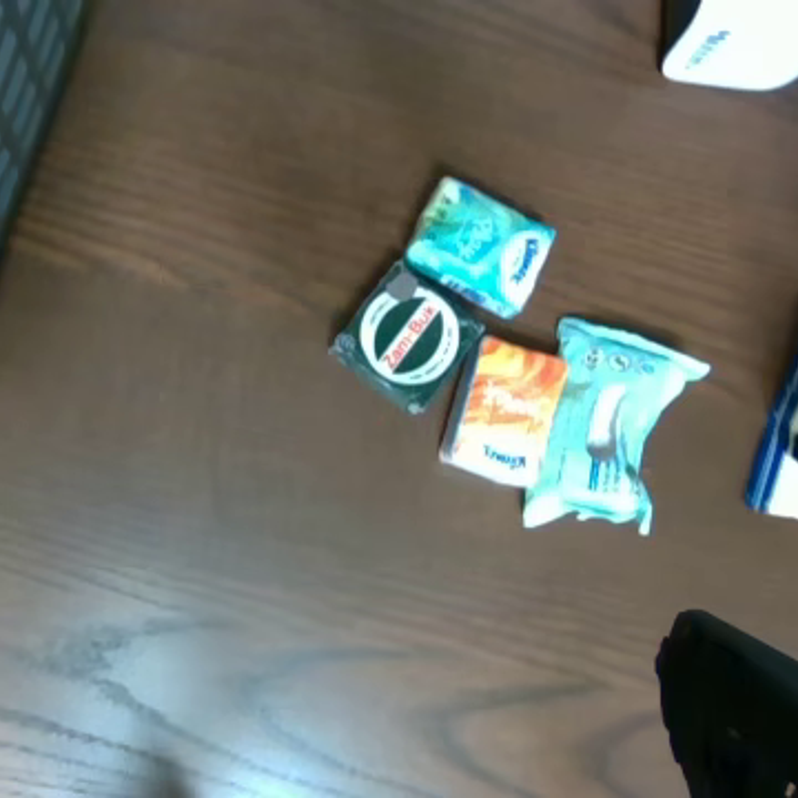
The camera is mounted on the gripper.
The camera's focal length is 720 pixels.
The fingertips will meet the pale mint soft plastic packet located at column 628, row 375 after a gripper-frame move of 18.0 cm right, 9.3 cm down and 29.6 cm forward.
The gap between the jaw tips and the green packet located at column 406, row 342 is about 31.9 cm.
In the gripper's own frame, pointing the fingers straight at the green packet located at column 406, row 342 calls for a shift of 5.6 cm right and 7.7 cm down.
